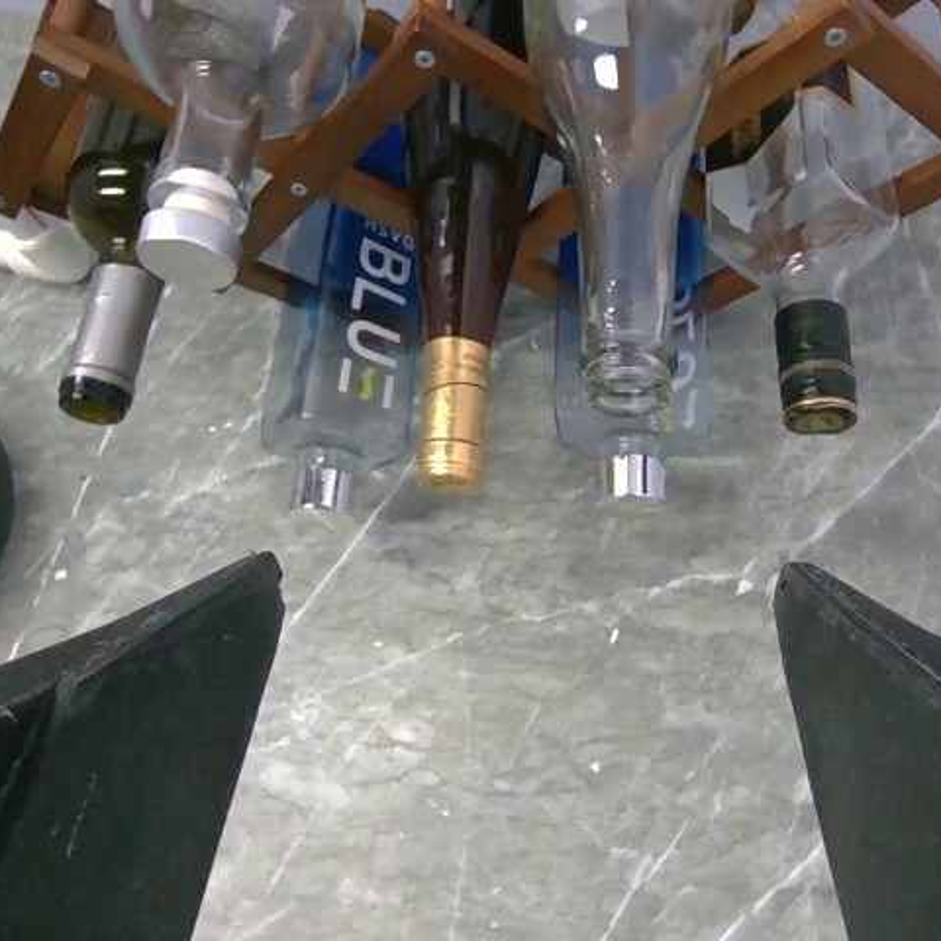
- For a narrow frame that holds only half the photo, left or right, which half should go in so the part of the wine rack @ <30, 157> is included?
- left
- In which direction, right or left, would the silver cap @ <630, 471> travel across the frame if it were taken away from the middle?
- right
